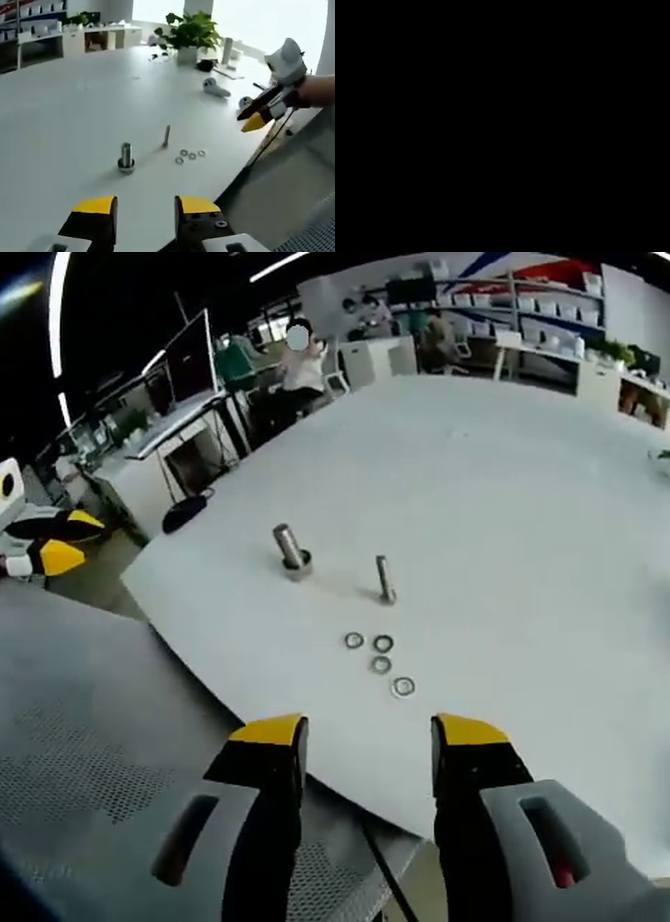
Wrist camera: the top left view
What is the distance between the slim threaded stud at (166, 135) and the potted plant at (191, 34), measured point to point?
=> about 30.7 inches
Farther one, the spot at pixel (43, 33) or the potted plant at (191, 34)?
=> the spot at pixel (43, 33)
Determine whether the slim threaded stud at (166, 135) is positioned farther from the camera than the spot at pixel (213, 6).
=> no
